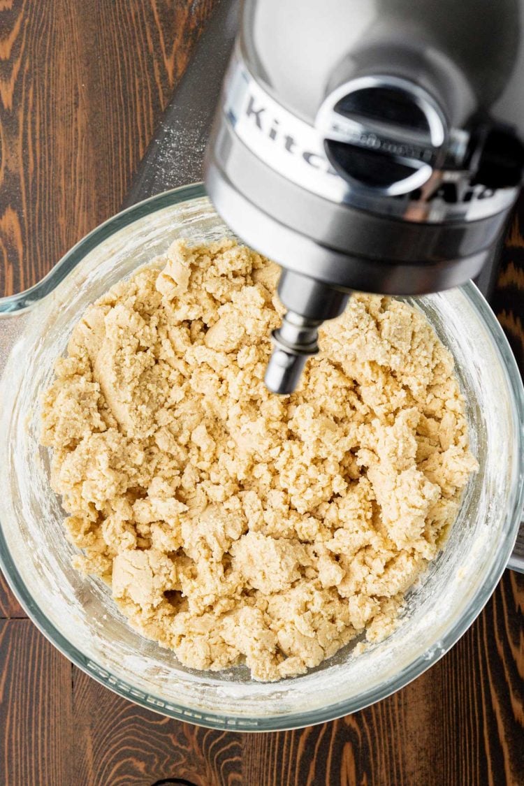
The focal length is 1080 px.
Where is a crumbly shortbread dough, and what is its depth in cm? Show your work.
Position in the image: (252, 464)
Opposite edges: (70, 341), (416, 573)
Apparent span = sqrt((416 - 70)^2 + (573 - 341)^2) = 417 px
Physical span ≈ 18.0 cm
Depth = focal length * physical span / apparent span = 1080 * 18.0 / 417 = 46.6 cm
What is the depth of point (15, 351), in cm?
47.6
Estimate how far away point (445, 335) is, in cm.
49.2
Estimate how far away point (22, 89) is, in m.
0.584
